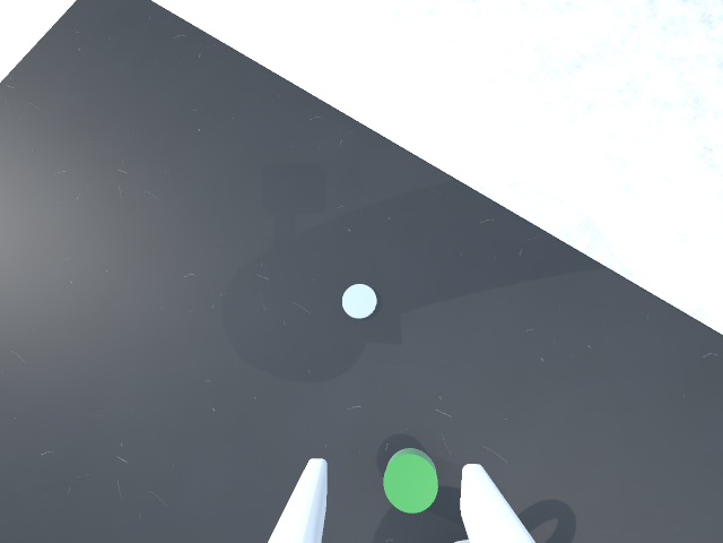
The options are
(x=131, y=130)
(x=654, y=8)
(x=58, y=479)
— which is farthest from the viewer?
(x=654, y=8)

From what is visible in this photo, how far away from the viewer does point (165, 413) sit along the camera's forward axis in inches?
12.11

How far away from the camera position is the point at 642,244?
106.8 centimetres

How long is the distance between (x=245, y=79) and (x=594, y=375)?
0.357 metres

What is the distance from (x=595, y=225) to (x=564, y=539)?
1.007 metres

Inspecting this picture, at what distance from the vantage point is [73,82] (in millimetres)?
395

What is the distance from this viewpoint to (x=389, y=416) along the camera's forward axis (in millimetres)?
287

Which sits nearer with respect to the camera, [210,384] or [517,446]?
[517,446]

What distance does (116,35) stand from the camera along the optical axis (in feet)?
1.319

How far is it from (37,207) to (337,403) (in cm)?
30.9

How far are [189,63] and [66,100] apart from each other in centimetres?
12.1

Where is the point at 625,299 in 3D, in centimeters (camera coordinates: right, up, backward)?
(17.7, -1.9, -28.5)

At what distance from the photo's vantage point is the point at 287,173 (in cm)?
34.2

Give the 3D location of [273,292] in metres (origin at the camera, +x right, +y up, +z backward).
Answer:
(-0.066, -0.016, -0.319)

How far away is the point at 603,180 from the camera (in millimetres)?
1120

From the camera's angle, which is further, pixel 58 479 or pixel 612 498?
pixel 58 479

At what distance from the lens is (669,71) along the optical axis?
46.03 inches
